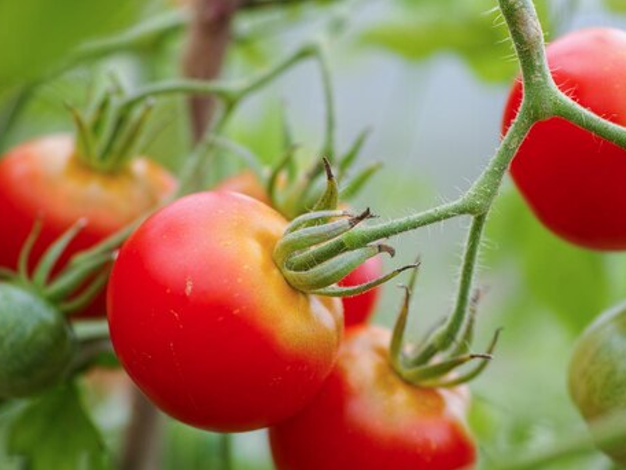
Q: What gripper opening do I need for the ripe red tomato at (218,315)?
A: About 5.8 cm
